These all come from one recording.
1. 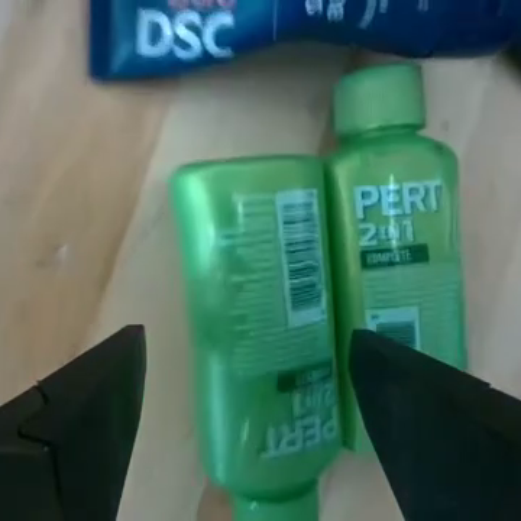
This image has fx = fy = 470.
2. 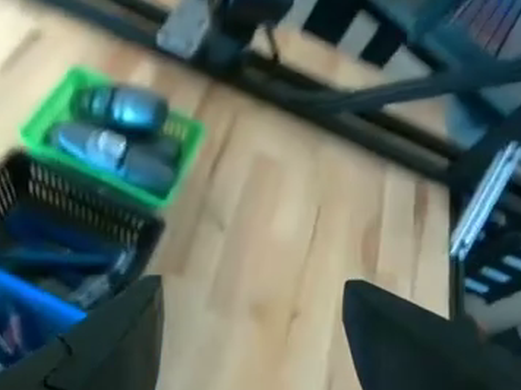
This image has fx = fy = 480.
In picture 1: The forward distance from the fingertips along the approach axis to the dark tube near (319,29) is 0.8 inches.
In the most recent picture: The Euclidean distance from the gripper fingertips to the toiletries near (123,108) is 14.3 inches.
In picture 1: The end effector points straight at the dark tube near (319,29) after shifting 0.6 inches to the right and 2.7 inches up.
